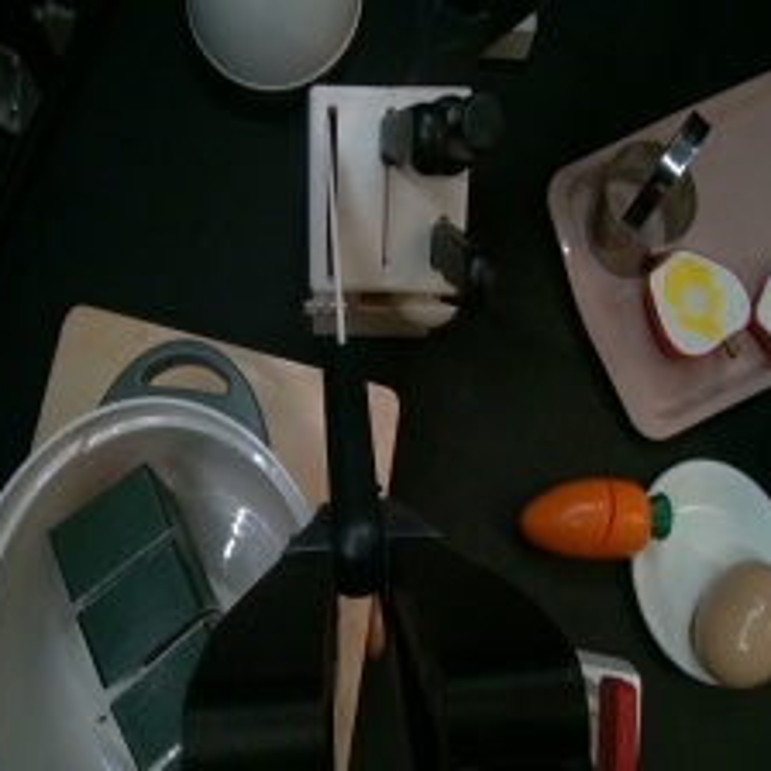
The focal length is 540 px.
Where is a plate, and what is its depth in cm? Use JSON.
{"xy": [679, 586], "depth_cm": 30.8}
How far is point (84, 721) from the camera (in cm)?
19.6
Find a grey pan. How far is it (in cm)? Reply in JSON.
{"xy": [108, 604], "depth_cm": 17.0}
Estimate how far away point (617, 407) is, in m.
0.330
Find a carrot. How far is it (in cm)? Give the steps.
Pixel: (586, 518)
Endpoints: (521, 519), (669, 519)
Apparent size = 669 - 521 = 148 px
Real size ≈ 7.9 cm
Distance from the camera = focal length · real size / apparent size = 540 · 7.9 / 148 = 28.8 cm
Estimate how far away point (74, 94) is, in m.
0.360
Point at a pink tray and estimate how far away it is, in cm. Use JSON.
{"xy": [731, 180], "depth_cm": 34.8}
